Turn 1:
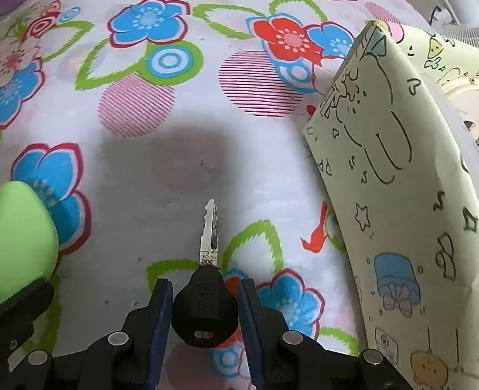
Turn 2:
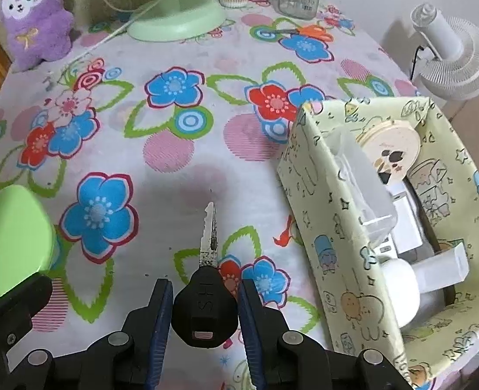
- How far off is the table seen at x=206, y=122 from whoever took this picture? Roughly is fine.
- 289 mm
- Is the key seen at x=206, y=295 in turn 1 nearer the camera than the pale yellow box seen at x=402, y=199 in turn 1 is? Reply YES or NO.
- NO
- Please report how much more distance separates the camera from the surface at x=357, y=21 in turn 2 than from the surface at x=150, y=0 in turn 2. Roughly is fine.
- 178 mm
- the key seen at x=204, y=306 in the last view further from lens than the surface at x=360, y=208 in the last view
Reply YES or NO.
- NO
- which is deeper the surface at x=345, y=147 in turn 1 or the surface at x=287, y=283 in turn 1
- The surface at x=287, y=283 in turn 1
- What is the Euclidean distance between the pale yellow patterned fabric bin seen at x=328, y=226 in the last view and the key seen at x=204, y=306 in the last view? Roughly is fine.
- 97 mm
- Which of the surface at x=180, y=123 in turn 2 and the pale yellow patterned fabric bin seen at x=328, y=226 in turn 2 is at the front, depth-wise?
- The pale yellow patterned fabric bin seen at x=328, y=226 in turn 2
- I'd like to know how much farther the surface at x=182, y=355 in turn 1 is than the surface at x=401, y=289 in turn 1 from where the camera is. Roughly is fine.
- 29 mm
